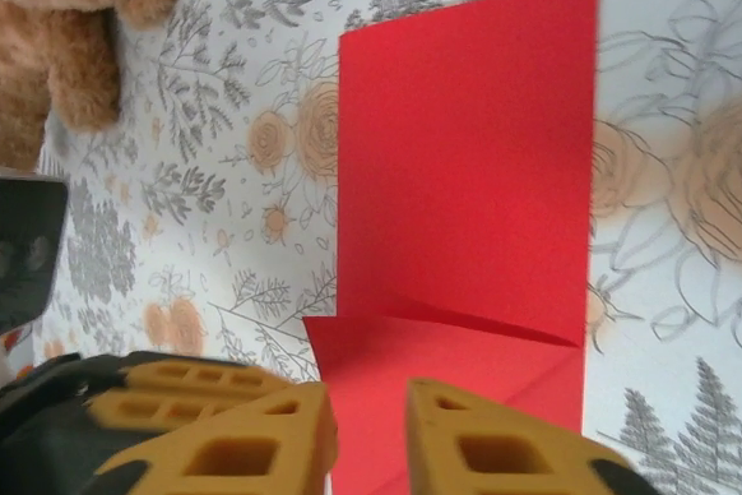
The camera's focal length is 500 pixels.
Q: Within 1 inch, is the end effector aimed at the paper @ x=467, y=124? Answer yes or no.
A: No
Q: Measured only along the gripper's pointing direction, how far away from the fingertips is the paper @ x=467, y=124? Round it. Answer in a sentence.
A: The approach-axis offset between the TCP and the paper @ x=467, y=124 is 4 inches.
